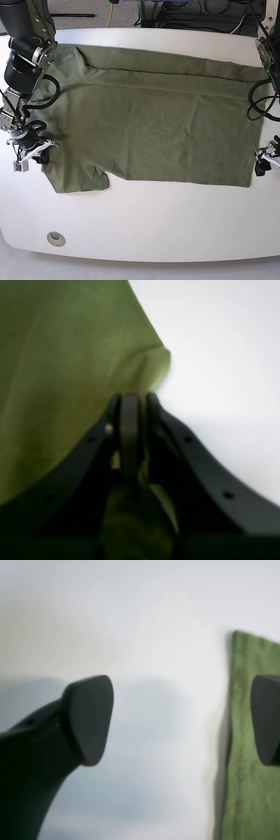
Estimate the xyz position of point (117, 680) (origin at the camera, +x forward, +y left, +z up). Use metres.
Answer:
(0.166, 0.016, 0.014)

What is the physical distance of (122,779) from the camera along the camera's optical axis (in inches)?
5.69

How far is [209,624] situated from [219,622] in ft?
0.033

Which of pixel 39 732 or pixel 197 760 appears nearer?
pixel 39 732

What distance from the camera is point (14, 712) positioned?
0.165 m

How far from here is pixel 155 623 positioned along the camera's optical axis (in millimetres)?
178

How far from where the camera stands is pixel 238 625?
0.171 metres

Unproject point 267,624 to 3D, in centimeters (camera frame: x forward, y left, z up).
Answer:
(17.0, -11.3, 6.9)

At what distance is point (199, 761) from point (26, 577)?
20.5cm

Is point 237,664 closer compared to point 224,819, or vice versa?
point 224,819

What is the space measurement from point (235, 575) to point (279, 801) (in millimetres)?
199

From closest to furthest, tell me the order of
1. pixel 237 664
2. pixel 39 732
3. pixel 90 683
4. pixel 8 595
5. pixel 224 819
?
pixel 39 732
pixel 90 683
pixel 224 819
pixel 237 664
pixel 8 595

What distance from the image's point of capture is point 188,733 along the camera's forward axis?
149mm

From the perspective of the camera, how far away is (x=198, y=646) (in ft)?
0.553

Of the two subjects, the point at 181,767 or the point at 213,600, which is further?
the point at 213,600

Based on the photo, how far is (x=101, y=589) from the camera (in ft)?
0.631

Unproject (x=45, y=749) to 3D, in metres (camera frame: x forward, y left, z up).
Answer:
(0.074, 0.029, -0.016)

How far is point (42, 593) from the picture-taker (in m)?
0.195

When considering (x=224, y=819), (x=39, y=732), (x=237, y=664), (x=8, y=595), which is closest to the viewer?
(x=39, y=732)

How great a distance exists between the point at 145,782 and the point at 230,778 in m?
0.059

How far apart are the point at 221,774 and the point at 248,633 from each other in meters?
0.118

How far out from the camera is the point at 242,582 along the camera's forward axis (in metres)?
0.184

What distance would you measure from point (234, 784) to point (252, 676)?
84 mm
